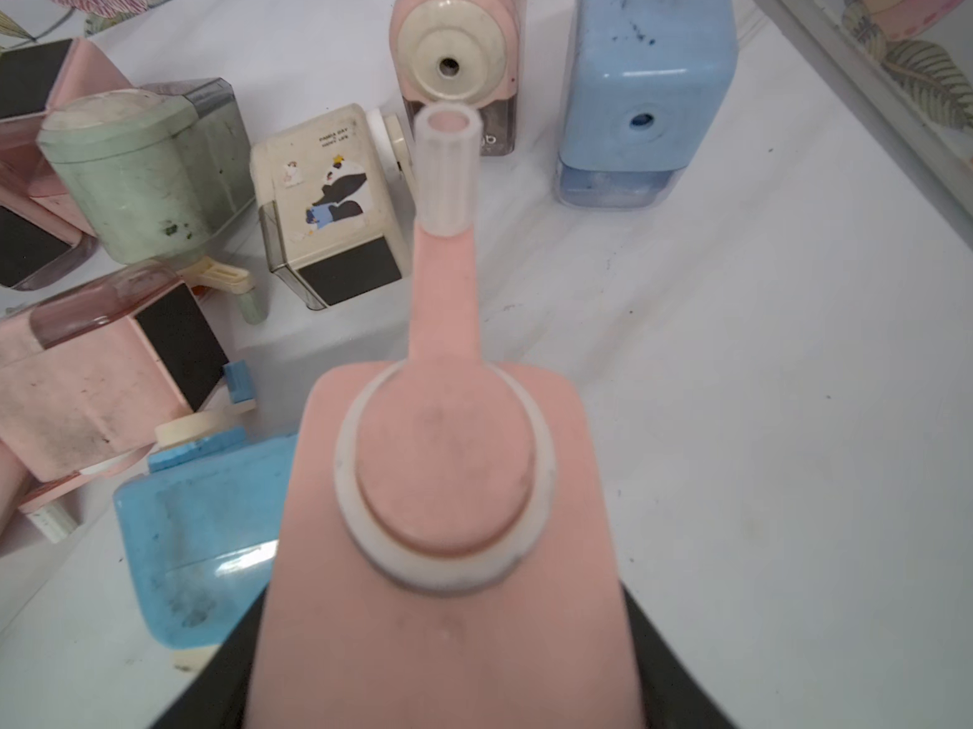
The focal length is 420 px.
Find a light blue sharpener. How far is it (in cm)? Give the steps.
Pixel: (653, 49)
Edge pixels: (567, 85), (722, 100)
Span in pixels = √((722 − 567)² + (100 − 85)²) = 156 px
True span ≈ 5.3 cm
Depth = focal length × true span / span in pixels = 420 × 5.3 / 156 = 14.3 cm
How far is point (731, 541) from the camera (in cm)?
16.0
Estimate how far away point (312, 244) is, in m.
0.178
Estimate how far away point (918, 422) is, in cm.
16.1
